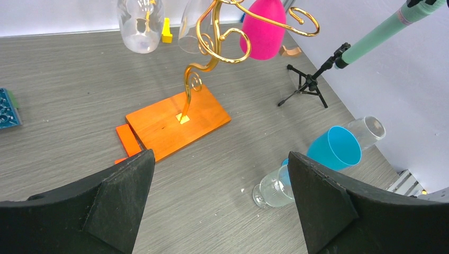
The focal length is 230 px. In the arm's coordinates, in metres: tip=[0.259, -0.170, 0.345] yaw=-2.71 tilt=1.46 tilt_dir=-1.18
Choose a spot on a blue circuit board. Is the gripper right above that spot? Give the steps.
Blue circuit board: at (10, 119)
Spot straight below the gripper: (162, 233)
Gap right in the picture ≈ -0.286 m
Gap up in the picture ≈ 0.163 m
Picture right, in the arm's axes = (cos(yaw), sin(yaw)) = (cos(-2.71), sin(-2.71)) = (-0.908, -0.418)
Picture up, in the arm's axes = (-sin(yaw), cos(yaw)) = (0.418, -0.908)
Move = gap right × picture right + gap up × picture up = -0.286 × (-0.908, -0.418) + 0.163 × (0.418, -0.908) = (0.328, -0.028) m
Target = tip + move = (0.259, -0.170) + (0.328, -0.028) = (0.587, -0.198) m
Distance to move = √(0.328² + (-0.028)²) = 0.329 m
Lined up (within 0.02 m)? 0.329 ≥ 0.02, so no
